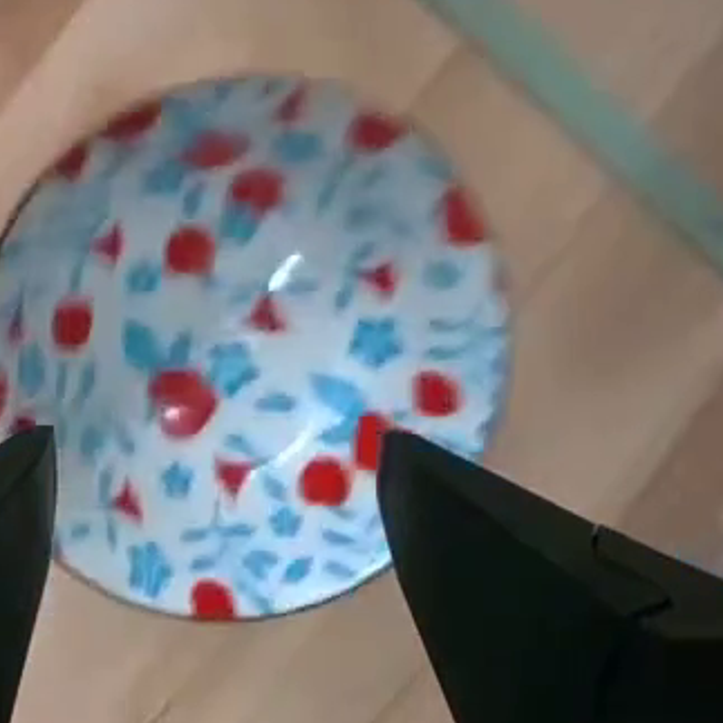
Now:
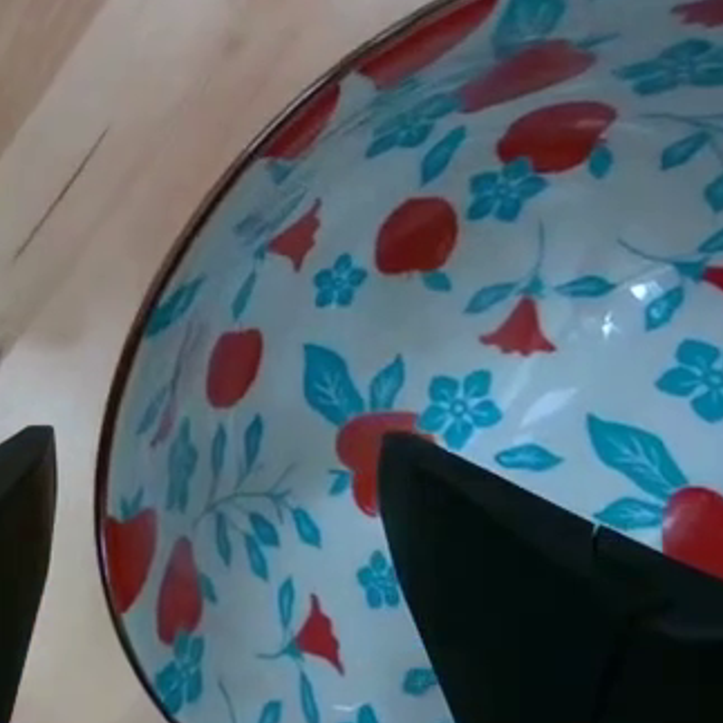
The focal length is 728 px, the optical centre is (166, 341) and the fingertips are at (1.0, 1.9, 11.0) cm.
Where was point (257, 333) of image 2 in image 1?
[91, 311]
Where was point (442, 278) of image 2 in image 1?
[209, 278]
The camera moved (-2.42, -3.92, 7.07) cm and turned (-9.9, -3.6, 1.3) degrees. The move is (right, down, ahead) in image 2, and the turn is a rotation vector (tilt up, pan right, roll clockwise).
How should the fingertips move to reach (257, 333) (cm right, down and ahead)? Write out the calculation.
Same point in image 1: (91, 311)
Lens distortion: small
With the camera's turn undone = (91, 311) rotated by (9.9, 3.6, -1.3) degrees = (134, 184)
Disparity in y = 184 − 333 = -149 px
Pixels from centre = 184 − 341 = -157 px
Depth = (focal length × move down − pixels from centre × move ahead) ÷ disparity = (728 × (-3.92) − (-157) × 7.07) ÷ (-149) = (-2853.76 − (-1109.99)) ÷ (-149) = -1743.77 ÷ (-149) = 11.7 cm
Right of the camera = (x − centre x) × depth ÷ focal length = (257 − 166) × 11.7 ÷ 728 = 1.5 cm
Down from the camera = (y − centre y) × depth ÷ focal length = (333 − 341) × 11.7 ÷ 728 = -0.1 cm
Offset = (right, down, depth) − fingertips = (1.5, -0.1, 11.7) − (1.0, 1.9, 11.0) = (0.5, -2.0, 0.7) cm
Between the fingers? maybe
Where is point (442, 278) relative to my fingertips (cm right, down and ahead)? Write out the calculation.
Same point in image 1: (209, 278)
Lens distortion: small
With the camera's turn undone = (209, 278) rotated by (9.9, 3.6, -1.3) degrees = (254, 146)
Disparity in x = 254 − 442 = -188 px
Pixels from centre = 254 − 166 = 88 px
Depth = (focal length × move right − pixels from centre × move ahead) ÷ disparity = (728 × (-2.42) − 88 × 7.07) ÷ (-188) = (-1761.76 − 622.16) ÷ (-188) = -2383.92 ÷ (-188) = 12.7 cm
Right of the camera = (x − centre x) × depth ÷ focal length = (442 − 166) × 12.7 ÷ 728 = 4.8 cm
Down from the camera = (y − centre y) × depth ÷ focal length = (278 − 341) × 12.7 ÷ 728 = -1.1 cm
Offset = (right, down, depth) − fingertips = (4.8, -1.1, 12.7) − (1.0, 1.9, 11.0) = (3.8, -3.0, 1.7) cm
Between the fingers? no
